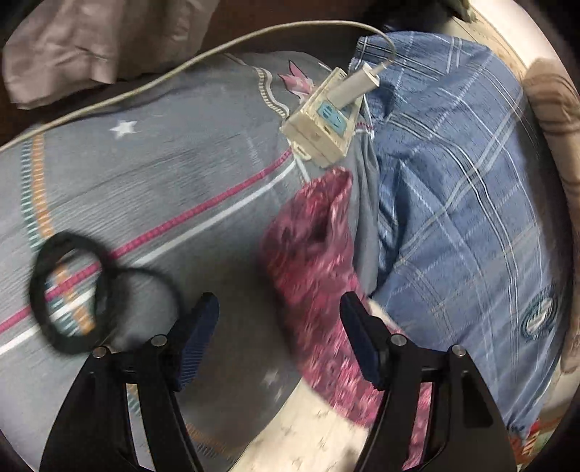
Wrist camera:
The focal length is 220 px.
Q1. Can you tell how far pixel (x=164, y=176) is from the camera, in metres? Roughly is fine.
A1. 0.11 metres.

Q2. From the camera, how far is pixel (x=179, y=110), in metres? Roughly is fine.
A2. I'd say 0.12 metres.

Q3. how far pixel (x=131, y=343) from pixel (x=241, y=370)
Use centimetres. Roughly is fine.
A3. Somewhere around 8 centimetres.

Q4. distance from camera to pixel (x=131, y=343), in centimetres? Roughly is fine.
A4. I'd estimate 8 centimetres.

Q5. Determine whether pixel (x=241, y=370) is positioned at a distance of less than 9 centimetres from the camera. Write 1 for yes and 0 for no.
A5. 0

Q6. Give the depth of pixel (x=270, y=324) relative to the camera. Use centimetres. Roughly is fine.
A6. 16 centimetres.

